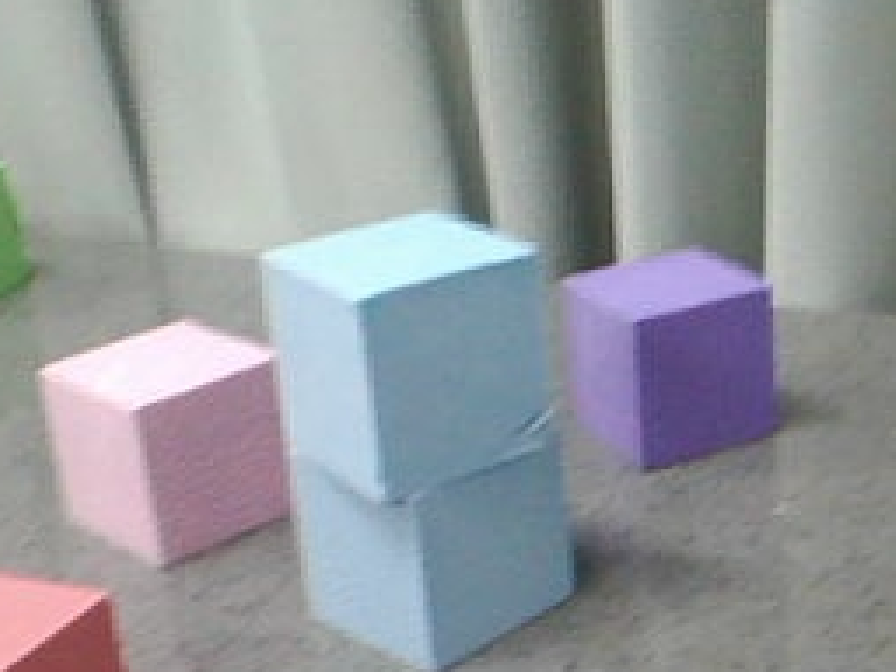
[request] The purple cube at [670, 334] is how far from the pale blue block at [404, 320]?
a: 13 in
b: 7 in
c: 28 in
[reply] b: 7 in
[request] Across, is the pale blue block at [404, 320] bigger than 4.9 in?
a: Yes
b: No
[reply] b: No
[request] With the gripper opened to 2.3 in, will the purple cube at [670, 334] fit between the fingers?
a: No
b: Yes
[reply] a: No
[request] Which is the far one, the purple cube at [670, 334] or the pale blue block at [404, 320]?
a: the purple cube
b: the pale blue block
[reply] a: the purple cube
